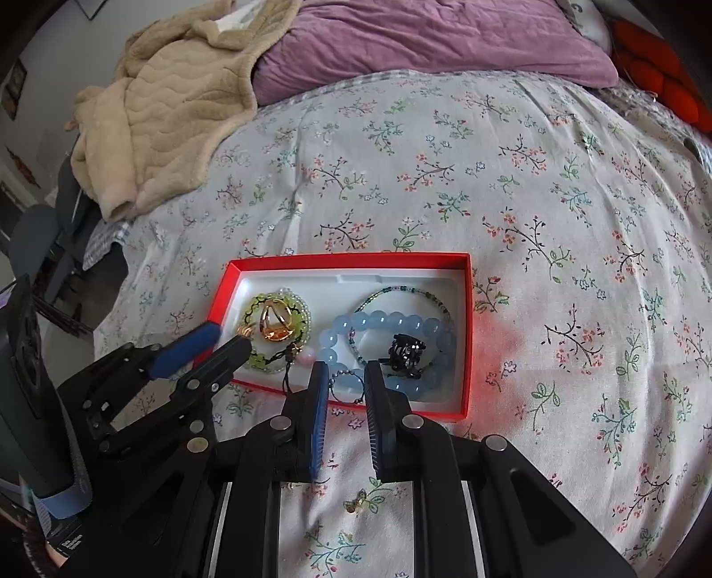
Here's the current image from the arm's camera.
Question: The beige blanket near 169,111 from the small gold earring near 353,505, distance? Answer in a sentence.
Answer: Taking depth into account, the beige blanket near 169,111 and the small gold earring near 353,505 are 84.6 cm apart.

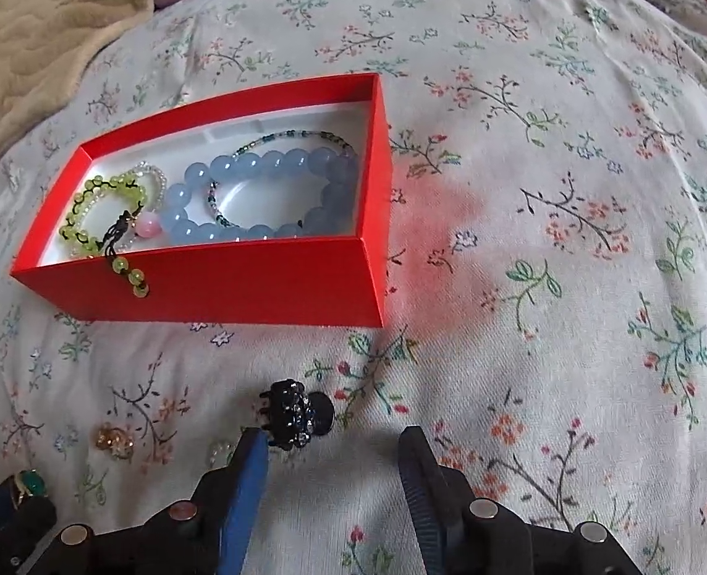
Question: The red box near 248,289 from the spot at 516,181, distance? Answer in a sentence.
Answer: Taking depth into account, the red box near 248,289 and the spot at 516,181 are 13.6 cm apart.

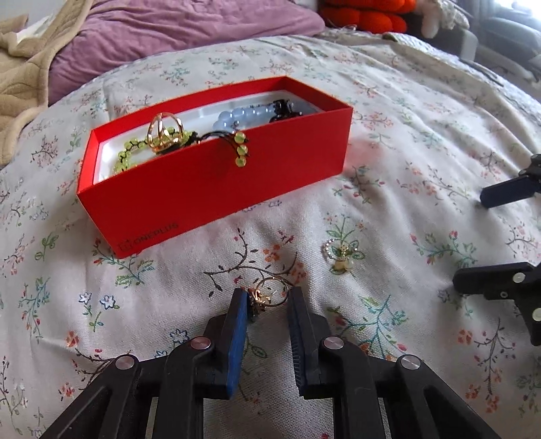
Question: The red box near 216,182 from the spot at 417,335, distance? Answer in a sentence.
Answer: Taking depth into account, the red box near 216,182 and the spot at 417,335 are 13.5 cm apart.

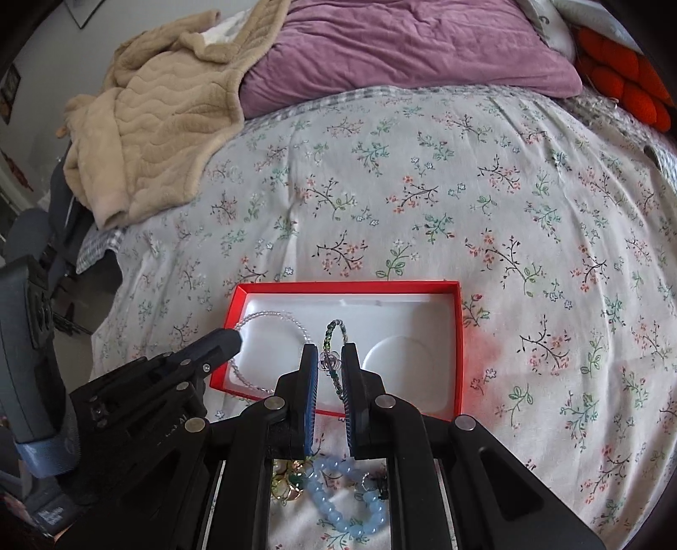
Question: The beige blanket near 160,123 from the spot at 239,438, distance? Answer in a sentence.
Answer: Taking depth into account, the beige blanket near 160,123 and the spot at 239,438 are 75.3 cm apart.

